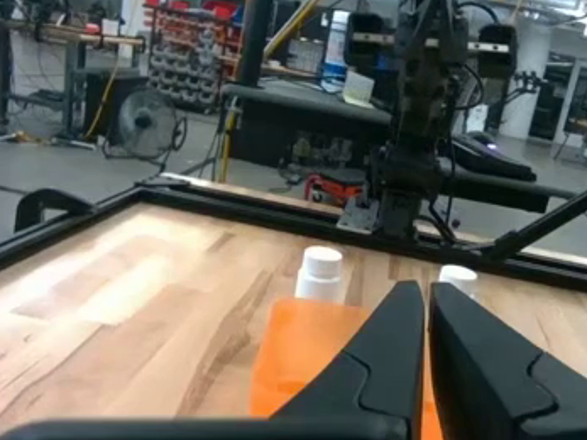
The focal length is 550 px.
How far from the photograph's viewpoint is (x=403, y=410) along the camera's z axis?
0.060 metres

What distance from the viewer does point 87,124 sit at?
4121 mm

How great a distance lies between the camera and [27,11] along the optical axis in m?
4.189

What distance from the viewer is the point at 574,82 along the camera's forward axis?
14.763 ft

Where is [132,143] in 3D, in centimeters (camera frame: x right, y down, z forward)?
(-110.4, -54.2, 404.6)

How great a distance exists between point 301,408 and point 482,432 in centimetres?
2.5

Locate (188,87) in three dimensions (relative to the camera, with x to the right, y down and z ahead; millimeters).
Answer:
(-817, -1067, 4550)

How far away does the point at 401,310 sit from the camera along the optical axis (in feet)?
0.300

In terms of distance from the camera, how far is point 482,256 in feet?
2.627

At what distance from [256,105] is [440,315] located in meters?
0.918

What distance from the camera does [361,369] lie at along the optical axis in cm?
7.0

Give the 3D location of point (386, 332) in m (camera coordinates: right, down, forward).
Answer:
(0.014, 0.017, 0.082)

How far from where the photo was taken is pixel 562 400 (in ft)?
0.190

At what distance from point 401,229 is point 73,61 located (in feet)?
12.531

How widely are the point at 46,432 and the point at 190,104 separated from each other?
4717 millimetres

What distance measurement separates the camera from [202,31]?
14.573 feet
